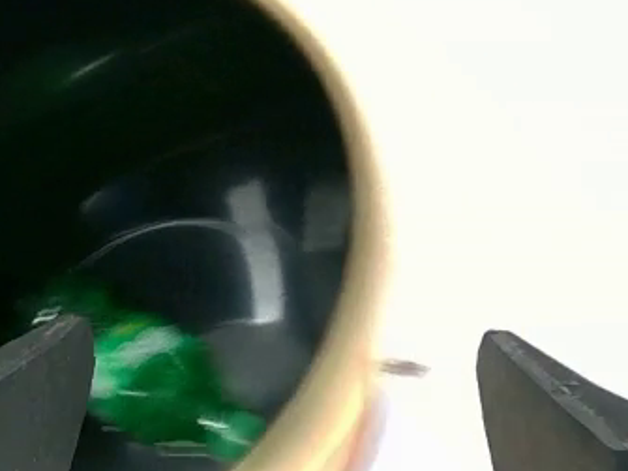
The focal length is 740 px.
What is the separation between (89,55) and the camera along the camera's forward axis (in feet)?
1.058

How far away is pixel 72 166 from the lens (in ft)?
1.182

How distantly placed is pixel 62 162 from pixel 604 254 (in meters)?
0.354

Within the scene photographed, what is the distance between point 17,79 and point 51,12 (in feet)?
0.135

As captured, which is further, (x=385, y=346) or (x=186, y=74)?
(x=385, y=346)

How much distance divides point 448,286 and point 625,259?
4.81 inches

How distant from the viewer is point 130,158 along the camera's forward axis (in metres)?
0.361

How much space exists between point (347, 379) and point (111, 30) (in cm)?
18.3

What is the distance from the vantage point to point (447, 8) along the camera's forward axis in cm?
59.4

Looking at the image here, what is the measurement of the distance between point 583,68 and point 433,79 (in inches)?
4.55

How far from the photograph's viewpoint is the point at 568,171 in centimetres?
52.9

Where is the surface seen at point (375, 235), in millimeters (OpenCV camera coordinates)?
(19, 0, 231)

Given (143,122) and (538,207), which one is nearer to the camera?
(143,122)

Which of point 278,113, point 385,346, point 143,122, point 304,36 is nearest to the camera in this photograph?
point 304,36

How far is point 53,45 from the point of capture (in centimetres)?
31.7

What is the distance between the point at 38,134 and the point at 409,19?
342 mm

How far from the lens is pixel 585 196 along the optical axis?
519mm

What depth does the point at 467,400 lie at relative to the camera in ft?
1.518

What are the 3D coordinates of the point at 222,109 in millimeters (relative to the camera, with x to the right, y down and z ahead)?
(-40, -55, 326)

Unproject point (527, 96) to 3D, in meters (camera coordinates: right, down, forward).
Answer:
(0.160, -0.104, 0.556)

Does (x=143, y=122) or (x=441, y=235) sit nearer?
(x=143, y=122)

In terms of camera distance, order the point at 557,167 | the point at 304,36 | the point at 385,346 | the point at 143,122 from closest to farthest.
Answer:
the point at 304,36, the point at 143,122, the point at 385,346, the point at 557,167

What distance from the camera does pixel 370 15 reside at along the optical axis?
0.593 metres
